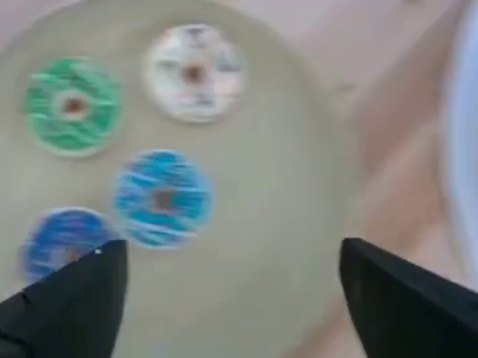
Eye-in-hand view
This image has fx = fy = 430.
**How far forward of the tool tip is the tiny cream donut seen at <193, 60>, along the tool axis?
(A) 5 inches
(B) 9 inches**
(A)

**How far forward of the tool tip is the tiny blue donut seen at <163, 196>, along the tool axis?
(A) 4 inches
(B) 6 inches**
(A)

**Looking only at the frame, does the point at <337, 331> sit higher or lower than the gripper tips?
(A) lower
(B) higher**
(A)

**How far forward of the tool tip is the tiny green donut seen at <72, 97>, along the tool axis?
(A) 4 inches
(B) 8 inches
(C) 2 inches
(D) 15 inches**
(A)

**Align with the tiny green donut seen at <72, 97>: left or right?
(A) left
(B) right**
(A)

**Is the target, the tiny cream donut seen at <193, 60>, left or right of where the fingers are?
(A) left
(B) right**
(A)

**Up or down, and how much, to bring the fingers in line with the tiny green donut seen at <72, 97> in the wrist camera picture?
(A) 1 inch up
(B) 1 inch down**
(A)

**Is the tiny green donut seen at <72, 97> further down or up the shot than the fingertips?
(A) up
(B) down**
(A)

